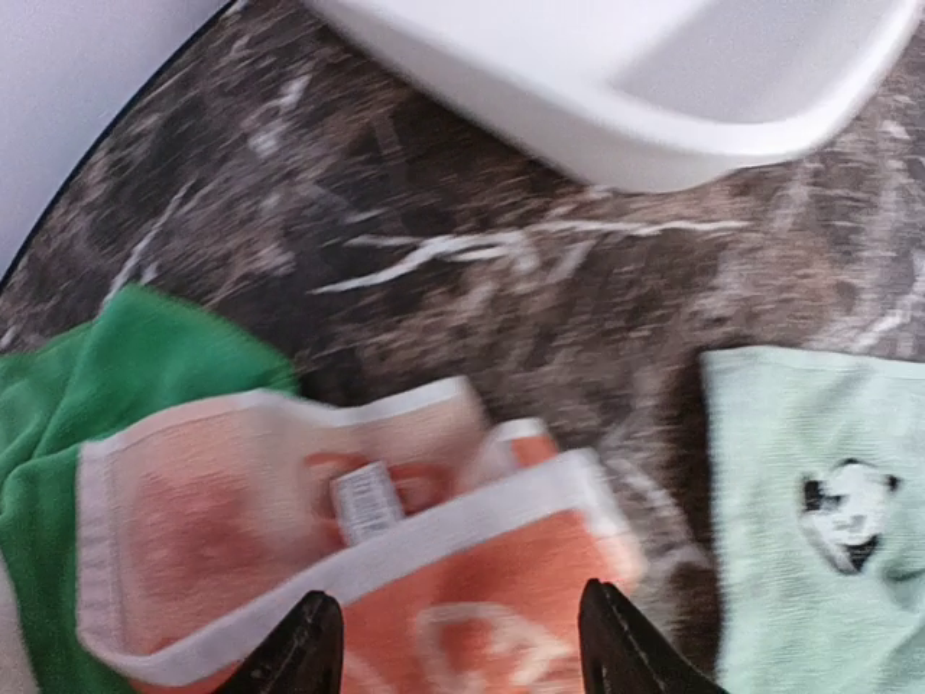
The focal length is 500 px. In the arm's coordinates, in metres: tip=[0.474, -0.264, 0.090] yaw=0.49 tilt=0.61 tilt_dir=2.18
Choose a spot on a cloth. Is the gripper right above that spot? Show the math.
Cloth: pixel (817, 441)
Where the gripper would land: (466, 590)
Error right in the image: about 0.130 m
Error up in the image: about 0.027 m
Image right, in the arm's axes = (cos(yaw), sin(yaw)) = (cos(0.49), sin(0.49)) = (0.882, 0.471)
Image up, in the arm's axes = (-sin(yaw), cos(yaw)) = (-0.471, 0.882)
Move = error right * image right + error up * image up = 0.130 * (0.882, 0.471) + 0.027 * (-0.471, 0.882) = (0.102, 0.085) m
Goal = tip + move = (0.474, -0.264) + (0.102, 0.085) = (0.576, -0.179) m
Distance to move = sqrt(0.102^2 + 0.085^2) = 0.133 m
Lined up (within 0.02 m)? 0.133 >= 0.02, so no
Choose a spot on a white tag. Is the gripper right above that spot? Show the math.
White tag: pixel (367, 506)
Where the gripper would land: (466, 590)
Error right in the image: about -0.029 m
Error up in the image: about 0.018 m
Image right, in the arm's axes = (cos(yaw), sin(yaw)) = (cos(0.49), sin(0.49)) = (0.882, 0.471)
Image up, in the arm's axes = (-sin(yaw), cos(yaw)) = (-0.471, 0.882)
Move = error right * image right + error up * image up = -0.029 * (0.882, 0.471) + 0.018 * (-0.471, 0.882) = (-0.034, 0.002) m
Goal = tip + move = (0.474, -0.264) + (-0.034, 0.002) = (0.440, -0.262) m
Distance to move = sqrt((-0.034)^2 + 0.002^2) = 0.034 m
Lined up (within 0.02 m)? 0.034 >= 0.02, so no
